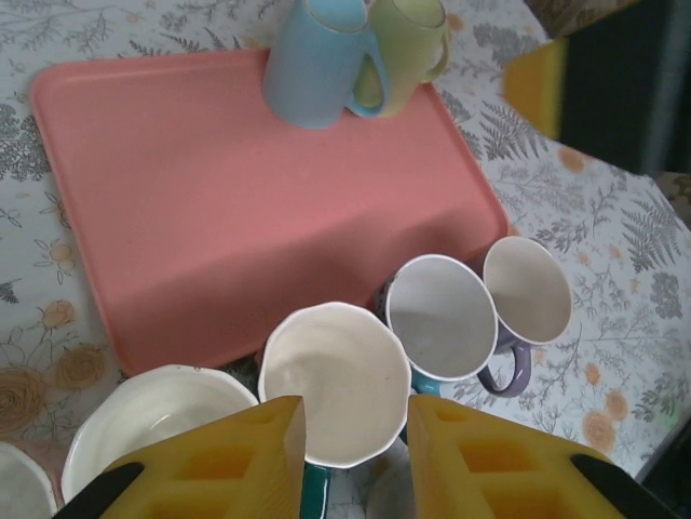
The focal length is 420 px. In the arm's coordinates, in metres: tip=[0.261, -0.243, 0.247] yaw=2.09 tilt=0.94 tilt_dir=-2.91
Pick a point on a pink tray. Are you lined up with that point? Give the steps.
Pink tray: pixel (221, 216)
Spot straight below the gripper: (236, 442)
Offset right in the picture ~ -0.030 m
Offset up in the picture ~ 0.168 m
Picture right, in the arm's axes = (cos(yaw), sin(yaw)) = (cos(2.09), sin(2.09)) = (-0.496, 0.868)
Picture up, in the arm's axes = (-sin(yaw), cos(yaw)) = (-0.868, -0.496)
Move = offset right * picture right + offset up * picture up = -0.030 * (-0.496, 0.868) + 0.168 * (-0.868, -0.496) = (-0.131, -0.109) m
Target = tip + move = (0.261, -0.243) + (-0.131, -0.109) = (0.130, -0.352) m
Length of the move = sqrt((-0.131)**2 + (-0.109)**2) = 0.170 m
Lined up (within 0.02 m)? 0.170 >= 0.02, so no
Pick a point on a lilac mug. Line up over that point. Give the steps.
Lilac mug: pixel (526, 283)
Spot straight below the gripper: (236, 442)
Offset right in the picture ~ 0.228 m
Offset up in the picture ~ 0.127 m
Picture right, in the arm's axes = (cos(yaw), sin(yaw)) = (cos(2.09), sin(2.09)) = (-0.496, 0.868)
Picture up, in the arm's axes = (-sin(yaw), cos(yaw)) = (-0.868, -0.496)
Move = offset right * picture right + offset up * picture up = 0.228 * (-0.496, 0.868) + 0.127 * (-0.868, -0.496) = (-0.223, 0.135) m
Target = tip + move = (0.261, -0.243) + (-0.223, 0.135) = (0.038, -0.108) m
Length of the move = sqrt((-0.223)**2 + 0.135**2) = 0.261 m
Already lined up (within 0.02 m)? 0.261 >= 0.02, so no
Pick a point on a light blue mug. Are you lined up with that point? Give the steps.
Light blue mug: pixel (325, 40)
Spot straight below the gripper: (236, 442)
Offset right in the picture ~ 0.025 m
Offset up in the picture ~ 0.277 m
Picture right, in the arm's axes = (cos(yaw), sin(yaw)) = (cos(2.09), sin(2.09)) = (-0.496, 0.868)
Picture up, in the arm's axes = (-sin(yaw), cos(yaw)) = (-0.868, -0.496)
Move = offset right * picture right + offset up * picture up = 0.025 * (-0.496, 0.868) + 0.277 * (-0.868, -0.496) = (-0.253, -0.116) m
Target = tip + move = (0.261, -0.243) + (-0.253, -0.116) = (0.008, -0.359) m
Length of the move = sqrt((-0.253)**2 + (-0.116)**2) = 0.278 m
Lined up (within 0.02 m)? 0.278 >= 0.02, so no
